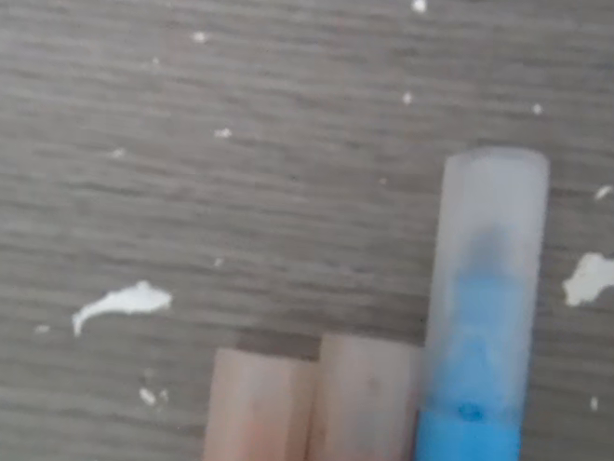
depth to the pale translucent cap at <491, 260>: 0.089 meters.
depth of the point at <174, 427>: 0.098 meters.
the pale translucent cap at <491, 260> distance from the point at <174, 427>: 0.055 meters.
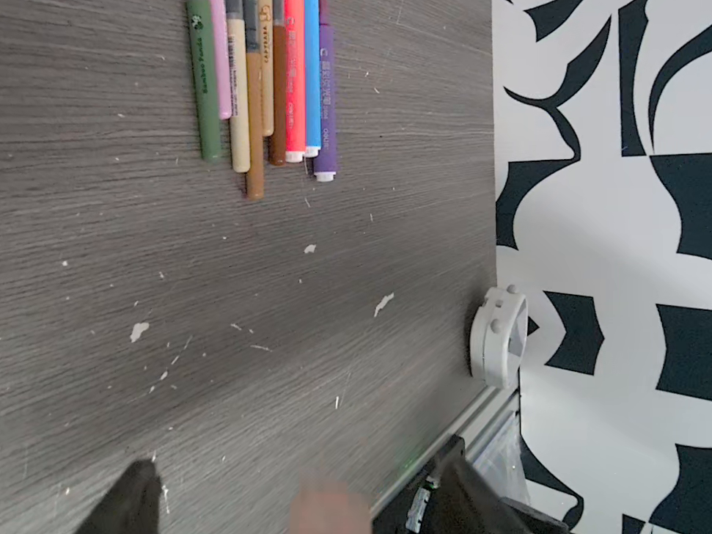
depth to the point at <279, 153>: 0.301 meters.
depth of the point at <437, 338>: 0.532 meters.
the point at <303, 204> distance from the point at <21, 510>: 0.218 meters.
